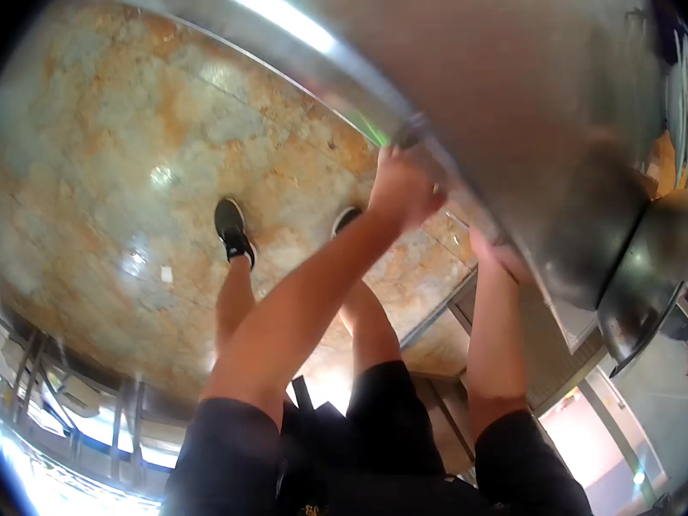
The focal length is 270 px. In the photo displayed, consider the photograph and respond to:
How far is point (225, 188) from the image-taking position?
796 millimetres

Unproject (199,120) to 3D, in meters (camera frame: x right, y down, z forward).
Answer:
(-0.467, -0.437, 0.664)

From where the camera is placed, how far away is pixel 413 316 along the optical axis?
1.407 meters

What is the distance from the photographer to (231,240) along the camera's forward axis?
83.0cm

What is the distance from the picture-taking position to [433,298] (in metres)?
1.413

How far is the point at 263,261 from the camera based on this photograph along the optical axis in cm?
96.0

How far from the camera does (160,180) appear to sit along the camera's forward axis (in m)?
0.700

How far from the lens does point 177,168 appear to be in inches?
28.02

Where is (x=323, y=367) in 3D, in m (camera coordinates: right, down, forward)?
(-0.134, 0.688, 1.554)

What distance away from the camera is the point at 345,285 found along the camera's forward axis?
0.294 meters

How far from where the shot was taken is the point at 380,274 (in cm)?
119.2

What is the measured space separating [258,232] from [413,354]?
4.760 ft

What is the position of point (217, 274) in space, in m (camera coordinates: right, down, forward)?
(-0.506, 0.064, 0.973)

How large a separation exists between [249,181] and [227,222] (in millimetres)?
153
